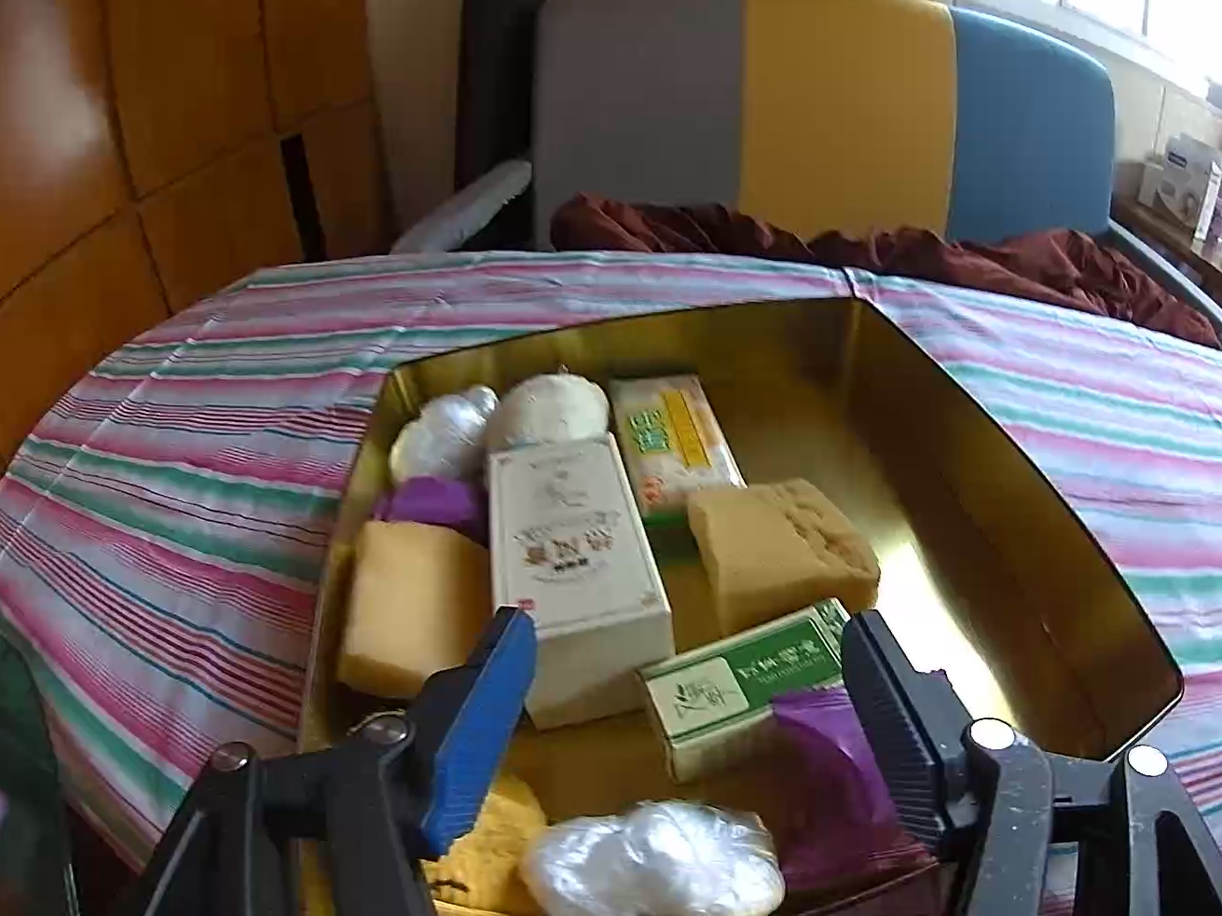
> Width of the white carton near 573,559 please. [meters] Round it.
That'd be about 0.05 meters.
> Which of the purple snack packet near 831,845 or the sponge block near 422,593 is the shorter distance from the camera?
Closer: the purple snack packet
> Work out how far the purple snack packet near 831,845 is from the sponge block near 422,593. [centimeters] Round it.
Somewhere around 15 centimeters.
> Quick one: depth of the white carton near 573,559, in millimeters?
About 173 millimeters.
